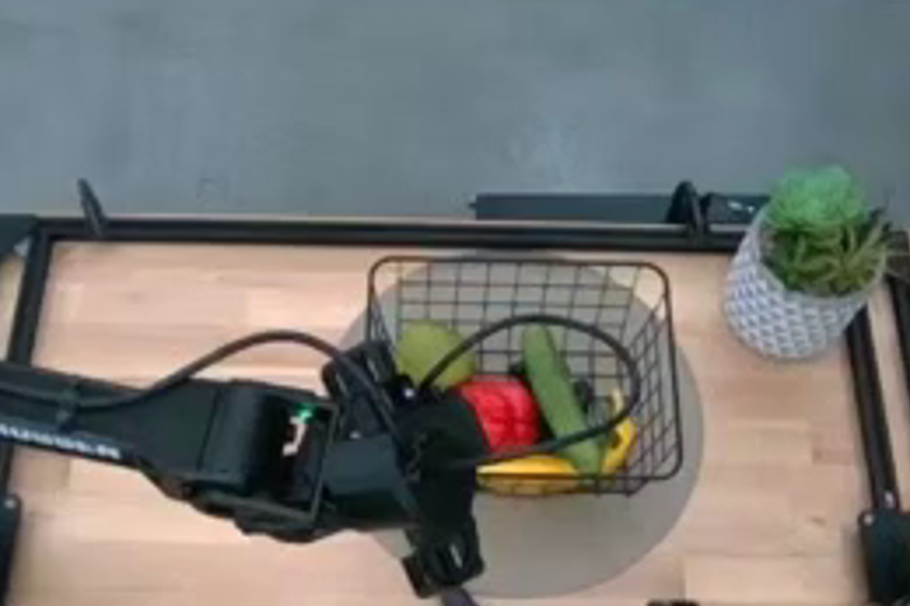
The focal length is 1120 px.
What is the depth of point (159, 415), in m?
0.638
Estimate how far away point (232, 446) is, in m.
0.629
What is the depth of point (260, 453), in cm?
63.5
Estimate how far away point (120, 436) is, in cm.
63.4
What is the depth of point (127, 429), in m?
0.636
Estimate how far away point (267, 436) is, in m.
0.641
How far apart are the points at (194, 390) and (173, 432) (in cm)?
2.8
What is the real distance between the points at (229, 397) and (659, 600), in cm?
40.9
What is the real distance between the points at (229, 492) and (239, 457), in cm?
2.1
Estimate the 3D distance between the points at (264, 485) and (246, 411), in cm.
4.3
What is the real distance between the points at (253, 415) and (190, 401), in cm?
3.8
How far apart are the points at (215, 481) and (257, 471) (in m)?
0.024
